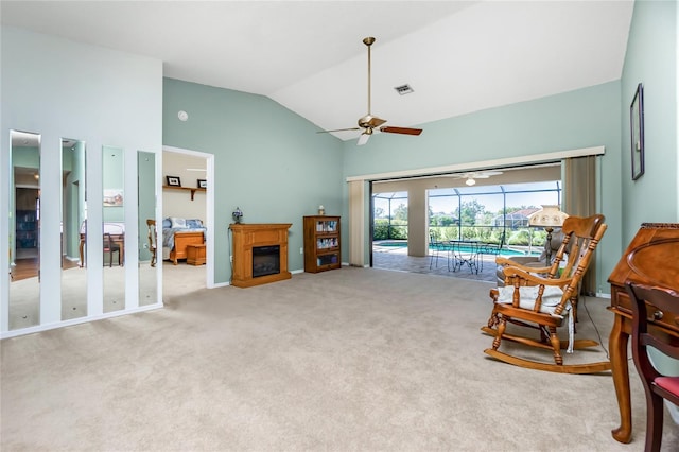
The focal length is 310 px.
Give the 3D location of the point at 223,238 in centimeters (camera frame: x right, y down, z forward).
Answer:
(-192, 20, 507)

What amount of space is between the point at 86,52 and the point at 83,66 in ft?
0.52

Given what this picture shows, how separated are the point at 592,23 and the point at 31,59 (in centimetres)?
577

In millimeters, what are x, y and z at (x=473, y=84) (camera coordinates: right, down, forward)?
(2024, -2136, 4621)

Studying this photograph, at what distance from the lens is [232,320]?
3.29 meters

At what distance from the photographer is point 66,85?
3.17m

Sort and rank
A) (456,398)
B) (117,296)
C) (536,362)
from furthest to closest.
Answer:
(117,296) → (536,362) → (456,398)

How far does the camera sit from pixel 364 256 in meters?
7.06

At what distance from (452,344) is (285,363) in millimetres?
1437

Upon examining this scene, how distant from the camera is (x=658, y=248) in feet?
4.57

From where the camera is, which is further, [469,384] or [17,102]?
[17,102]

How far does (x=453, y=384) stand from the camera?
2.02 m

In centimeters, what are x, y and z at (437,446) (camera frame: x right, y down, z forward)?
(47, 106, 147)

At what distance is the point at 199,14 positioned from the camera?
302cm

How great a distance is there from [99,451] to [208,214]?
379cm

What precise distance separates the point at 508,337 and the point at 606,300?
2767 millimetres

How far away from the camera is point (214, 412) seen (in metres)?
1.73

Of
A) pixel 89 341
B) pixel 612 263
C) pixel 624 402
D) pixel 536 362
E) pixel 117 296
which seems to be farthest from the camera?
pixel 612 263

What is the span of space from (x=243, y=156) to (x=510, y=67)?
4287 millimetres

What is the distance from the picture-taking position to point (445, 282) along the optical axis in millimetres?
5285

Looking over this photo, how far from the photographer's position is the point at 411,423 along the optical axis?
164 centimetres

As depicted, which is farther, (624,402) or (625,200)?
(625,200)
